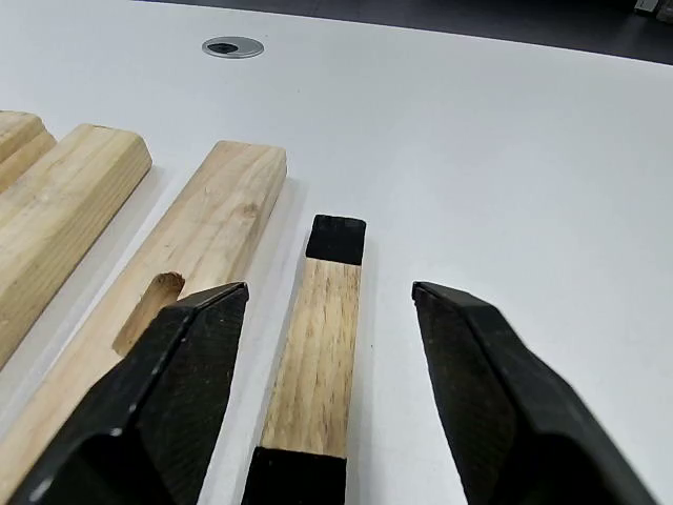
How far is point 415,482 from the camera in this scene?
100mm

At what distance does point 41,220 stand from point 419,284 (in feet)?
0.508

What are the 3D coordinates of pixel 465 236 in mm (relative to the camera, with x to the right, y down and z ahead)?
(70, -19, 169)

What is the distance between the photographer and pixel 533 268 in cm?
15.9

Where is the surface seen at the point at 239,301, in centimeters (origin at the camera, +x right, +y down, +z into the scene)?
(-2.9, 0.9, 9.8)

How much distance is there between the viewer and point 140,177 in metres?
0.177

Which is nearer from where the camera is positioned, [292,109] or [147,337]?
[147,337]

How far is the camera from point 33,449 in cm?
8.4

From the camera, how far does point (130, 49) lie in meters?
0.280

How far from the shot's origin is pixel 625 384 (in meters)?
0.127

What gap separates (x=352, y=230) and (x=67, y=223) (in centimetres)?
12.2

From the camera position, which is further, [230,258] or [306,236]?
[306,236]

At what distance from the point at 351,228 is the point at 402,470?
0.098 meters

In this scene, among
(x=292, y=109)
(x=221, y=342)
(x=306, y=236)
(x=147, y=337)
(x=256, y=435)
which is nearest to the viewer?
(x=147, y=337)

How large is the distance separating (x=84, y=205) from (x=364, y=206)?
132 mm

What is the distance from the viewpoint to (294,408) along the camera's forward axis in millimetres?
102

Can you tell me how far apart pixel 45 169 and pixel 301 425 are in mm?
167

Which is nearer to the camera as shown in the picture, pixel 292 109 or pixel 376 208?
pixel 376 208

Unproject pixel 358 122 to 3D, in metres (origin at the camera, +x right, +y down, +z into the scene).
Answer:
(0.018, -0.108, 0.231)

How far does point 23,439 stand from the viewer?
8.6cm

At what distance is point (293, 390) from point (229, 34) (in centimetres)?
36.1

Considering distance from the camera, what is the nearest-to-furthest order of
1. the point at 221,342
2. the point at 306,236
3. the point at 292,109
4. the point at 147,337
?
the point at 147,337 → the point at 221,342 → the point at 306,236 → the point at 292,109

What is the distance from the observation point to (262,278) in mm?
143
